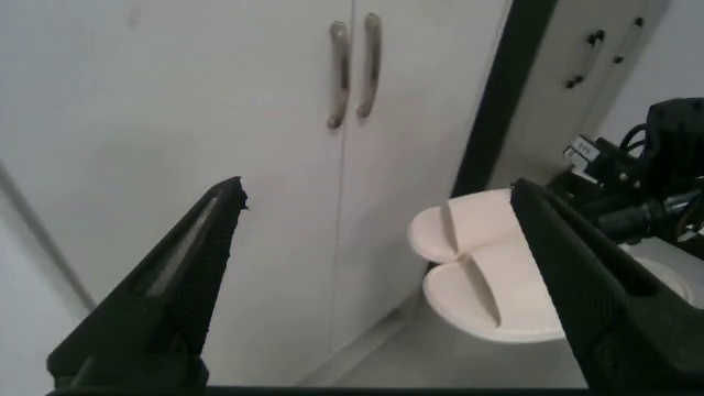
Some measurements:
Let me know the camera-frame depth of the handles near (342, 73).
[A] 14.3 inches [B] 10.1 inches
[B]
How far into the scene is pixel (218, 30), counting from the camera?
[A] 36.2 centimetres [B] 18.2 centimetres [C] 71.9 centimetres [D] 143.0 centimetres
[B]
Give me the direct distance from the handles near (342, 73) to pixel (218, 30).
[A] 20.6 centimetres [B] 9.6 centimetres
[B]
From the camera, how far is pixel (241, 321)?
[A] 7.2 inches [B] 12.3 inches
[B]
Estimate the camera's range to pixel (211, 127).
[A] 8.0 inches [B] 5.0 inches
[A]
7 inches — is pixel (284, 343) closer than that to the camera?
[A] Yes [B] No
[B]
